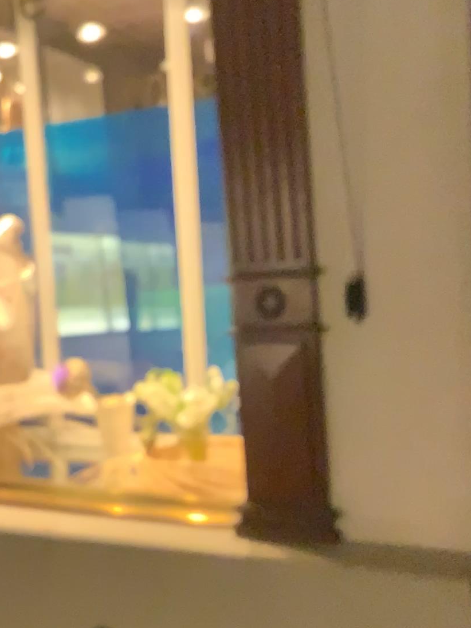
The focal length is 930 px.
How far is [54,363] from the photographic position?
402 cm

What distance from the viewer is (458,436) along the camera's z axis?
232cm

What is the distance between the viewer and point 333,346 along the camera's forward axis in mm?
2480

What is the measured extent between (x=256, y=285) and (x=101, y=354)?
1529 mm

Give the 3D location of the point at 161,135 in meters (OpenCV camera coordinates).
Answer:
(-0.29, -0.70, 3.68)

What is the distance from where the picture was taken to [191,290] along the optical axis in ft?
12.0

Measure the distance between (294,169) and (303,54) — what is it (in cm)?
29

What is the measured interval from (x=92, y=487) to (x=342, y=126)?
1517 mm

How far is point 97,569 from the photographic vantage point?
8.93ft

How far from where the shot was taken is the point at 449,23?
88.7 inches

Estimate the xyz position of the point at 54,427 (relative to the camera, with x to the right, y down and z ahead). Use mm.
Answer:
(-721, 452, 3685)

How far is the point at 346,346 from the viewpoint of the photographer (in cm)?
246

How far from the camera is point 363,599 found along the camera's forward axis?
2324 mm

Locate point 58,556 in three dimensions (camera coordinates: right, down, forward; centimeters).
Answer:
(-53, 73, 279)

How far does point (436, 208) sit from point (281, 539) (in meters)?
0.98

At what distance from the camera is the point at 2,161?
4083 mm
